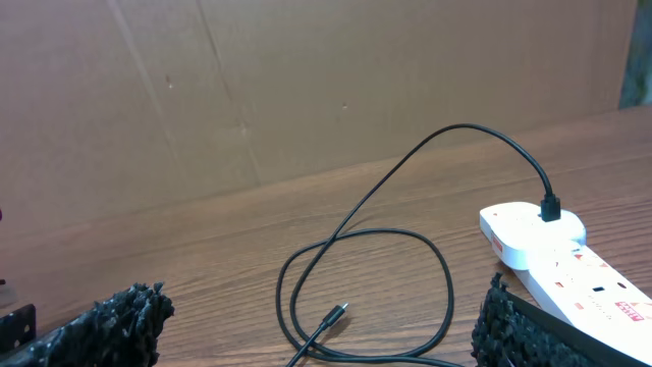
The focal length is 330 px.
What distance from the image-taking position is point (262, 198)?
0.603 metres

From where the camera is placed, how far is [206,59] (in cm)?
56.5

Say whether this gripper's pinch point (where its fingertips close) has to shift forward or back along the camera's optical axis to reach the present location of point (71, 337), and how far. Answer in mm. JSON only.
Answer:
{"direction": "back", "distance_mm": 31}

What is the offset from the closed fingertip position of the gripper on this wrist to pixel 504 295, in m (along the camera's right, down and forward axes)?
(0.047, -0.006, -0.010)

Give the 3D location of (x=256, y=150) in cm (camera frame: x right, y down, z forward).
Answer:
(-12.7, -6.0, 63.0)

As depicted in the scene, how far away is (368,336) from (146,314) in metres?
0.248

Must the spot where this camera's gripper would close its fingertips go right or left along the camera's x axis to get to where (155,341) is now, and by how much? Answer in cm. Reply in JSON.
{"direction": "left", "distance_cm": 4.7}

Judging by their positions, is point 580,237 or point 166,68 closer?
point 580,237

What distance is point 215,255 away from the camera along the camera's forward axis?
1.542ft

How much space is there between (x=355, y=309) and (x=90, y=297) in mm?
375

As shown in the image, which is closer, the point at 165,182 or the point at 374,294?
the point at 374,294

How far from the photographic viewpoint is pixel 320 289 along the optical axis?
0.362 meters

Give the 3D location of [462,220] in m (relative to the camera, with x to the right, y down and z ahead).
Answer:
(0.172, 0.048, 0.409)

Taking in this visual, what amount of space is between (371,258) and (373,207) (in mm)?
112

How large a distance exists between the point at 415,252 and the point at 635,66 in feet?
1.727

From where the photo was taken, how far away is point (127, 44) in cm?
55.7

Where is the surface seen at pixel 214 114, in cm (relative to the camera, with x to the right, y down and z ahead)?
(-19.9, -12.3, 60.4)

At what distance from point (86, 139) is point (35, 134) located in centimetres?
9.7

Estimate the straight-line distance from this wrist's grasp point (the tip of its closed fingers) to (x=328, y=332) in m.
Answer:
0.239

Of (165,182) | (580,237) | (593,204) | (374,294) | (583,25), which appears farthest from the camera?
(165,182)

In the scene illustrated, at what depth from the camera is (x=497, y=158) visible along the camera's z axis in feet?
1.713

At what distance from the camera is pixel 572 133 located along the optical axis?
538 millimetres

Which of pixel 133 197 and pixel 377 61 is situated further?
pixel 133 197

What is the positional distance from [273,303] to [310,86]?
372 mm

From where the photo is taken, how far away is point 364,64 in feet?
1.838

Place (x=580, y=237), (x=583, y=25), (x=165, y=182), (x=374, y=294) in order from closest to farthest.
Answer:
(x=580, y=237) → (x=374, y=294) → (x=583, y=25) → (x=165, y=182)

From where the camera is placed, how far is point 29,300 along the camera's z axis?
0.482 metres
